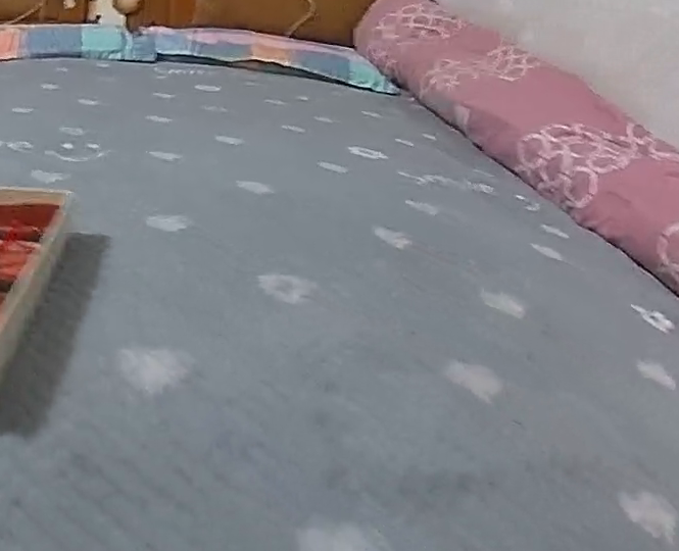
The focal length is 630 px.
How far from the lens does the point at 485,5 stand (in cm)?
156.5

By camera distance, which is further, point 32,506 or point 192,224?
point 192,224

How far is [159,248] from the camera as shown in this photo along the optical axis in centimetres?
46.1

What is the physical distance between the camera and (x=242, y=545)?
0.228 m

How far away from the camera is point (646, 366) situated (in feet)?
1.540

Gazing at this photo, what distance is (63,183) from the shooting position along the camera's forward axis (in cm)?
55.7

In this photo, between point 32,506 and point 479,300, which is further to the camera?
point 479,300

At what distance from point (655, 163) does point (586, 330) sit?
1.549 ft

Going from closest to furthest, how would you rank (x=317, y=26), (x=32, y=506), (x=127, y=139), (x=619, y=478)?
(x=32, y=506)
(x=619, y=478)
(x=127, y=139)
(x=317, y=26)

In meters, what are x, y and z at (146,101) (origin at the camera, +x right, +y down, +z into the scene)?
(-0.302, -0.297, 0.986)

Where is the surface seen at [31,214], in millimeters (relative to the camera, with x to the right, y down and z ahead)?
(-230, -52, 437)

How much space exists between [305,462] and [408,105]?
130.5 centimetres

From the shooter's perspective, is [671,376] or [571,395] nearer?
[571,395]

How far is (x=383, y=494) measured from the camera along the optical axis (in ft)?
0.899

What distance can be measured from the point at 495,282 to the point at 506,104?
708 mm

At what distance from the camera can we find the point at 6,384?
0.916 feet

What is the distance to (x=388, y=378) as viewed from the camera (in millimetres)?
364

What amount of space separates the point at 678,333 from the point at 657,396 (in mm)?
168

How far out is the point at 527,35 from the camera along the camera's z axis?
1395 mm

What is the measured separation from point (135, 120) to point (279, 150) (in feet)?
0.714

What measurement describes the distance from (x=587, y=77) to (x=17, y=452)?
50.11 inches

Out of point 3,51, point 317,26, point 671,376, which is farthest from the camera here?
point 317,26

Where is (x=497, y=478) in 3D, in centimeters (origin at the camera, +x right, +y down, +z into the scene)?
(8.4, 9.7, 30.3)
